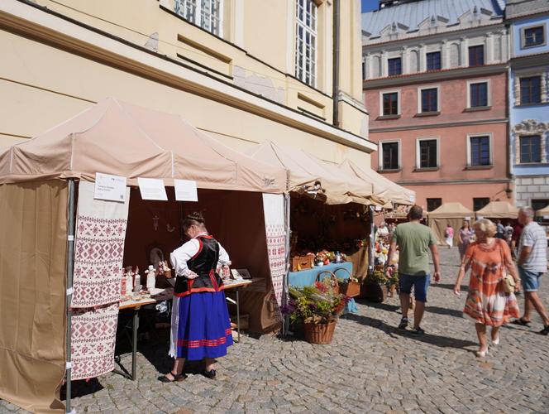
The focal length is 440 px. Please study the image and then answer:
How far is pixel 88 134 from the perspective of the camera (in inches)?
160

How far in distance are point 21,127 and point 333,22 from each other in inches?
379

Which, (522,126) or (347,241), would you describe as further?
(522,126)

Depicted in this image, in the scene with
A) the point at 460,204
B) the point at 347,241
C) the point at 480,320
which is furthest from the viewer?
the point at 460,204

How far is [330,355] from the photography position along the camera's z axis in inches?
203

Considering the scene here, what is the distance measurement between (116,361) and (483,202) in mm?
25266

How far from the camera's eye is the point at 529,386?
4.25 meters

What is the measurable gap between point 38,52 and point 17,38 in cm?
26

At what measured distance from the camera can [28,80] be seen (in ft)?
17.6

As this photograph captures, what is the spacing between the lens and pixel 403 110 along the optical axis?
28047mm

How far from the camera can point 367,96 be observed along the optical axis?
95.2 ft

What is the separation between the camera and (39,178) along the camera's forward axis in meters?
3.79

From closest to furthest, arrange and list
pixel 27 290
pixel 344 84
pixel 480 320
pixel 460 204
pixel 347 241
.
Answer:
pixel 27 290, pixel 480 320, pixel 347 241, pixel 344 84, pixel 460 204

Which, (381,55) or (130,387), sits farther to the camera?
(381,55)

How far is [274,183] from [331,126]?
20.3 feet

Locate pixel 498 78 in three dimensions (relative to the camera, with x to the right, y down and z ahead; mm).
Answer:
(13071, -7486, 25891)

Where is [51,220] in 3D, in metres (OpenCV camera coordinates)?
(-1.86, 0.11, 3.70)

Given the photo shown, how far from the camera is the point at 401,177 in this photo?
91.6 ft

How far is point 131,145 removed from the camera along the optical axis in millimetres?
4449

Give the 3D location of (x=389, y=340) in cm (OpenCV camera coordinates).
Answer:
(149, 173, 575)

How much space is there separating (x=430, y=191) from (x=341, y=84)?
16466 mm

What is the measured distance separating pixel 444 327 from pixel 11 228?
5623 mm

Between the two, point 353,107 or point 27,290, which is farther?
point 353,107
